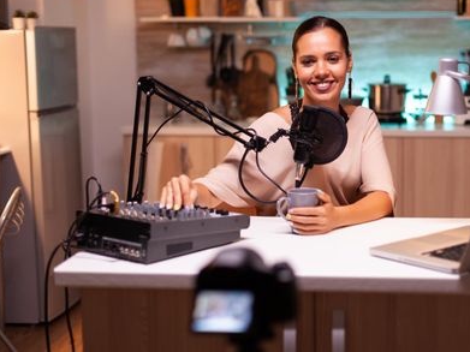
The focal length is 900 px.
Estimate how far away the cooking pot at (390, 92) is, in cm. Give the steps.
Opposite edges: (387, 74), (387, 114)
Physical size across the line of sight: about 22.8 cm
Apparent size = 114 - 74 = 40 px
Distance = focal length * physical size / apparent size = 900 * 22.8 / 40 = 513.0 cm
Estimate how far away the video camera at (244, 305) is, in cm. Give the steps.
Opposite edges: (193, 299), (298, 299)
Physical size across the line of sight: about 10.1 cm
Apparent size = 298 - 193 = 105 px
Distance = focal length * physical size / apparent size = 900 * 10.1 / 105 = 86.6 cm
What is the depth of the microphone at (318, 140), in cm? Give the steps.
Opposite edges: (296, 103), (296, 187)
Physical size across the line of sight: about 22.2 cm
Apparent size = 187 - 103 = 84 px
Distance = focal length * physical size / apparent size = 900 * 22.2 / 84 = 237.9 cm
